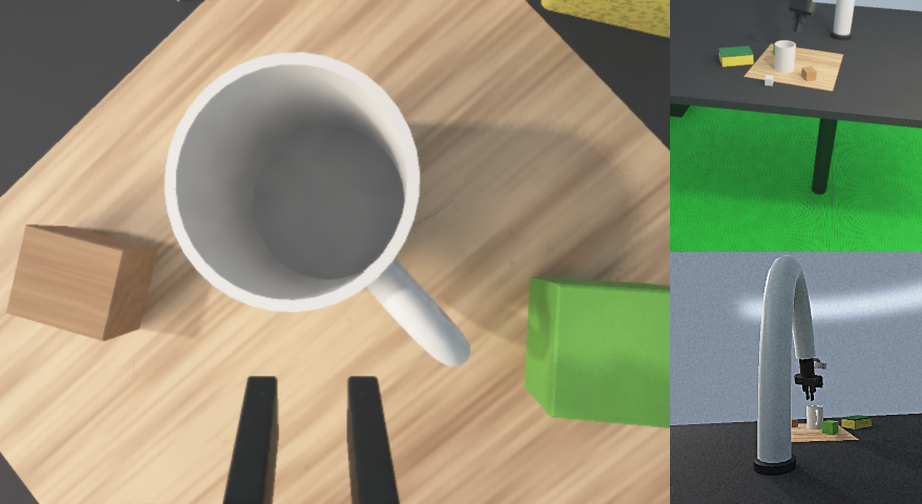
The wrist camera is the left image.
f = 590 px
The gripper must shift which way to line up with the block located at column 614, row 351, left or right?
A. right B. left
A
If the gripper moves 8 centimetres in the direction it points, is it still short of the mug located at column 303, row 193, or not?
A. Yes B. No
A
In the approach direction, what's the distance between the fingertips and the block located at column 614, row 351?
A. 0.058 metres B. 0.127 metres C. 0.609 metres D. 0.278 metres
A
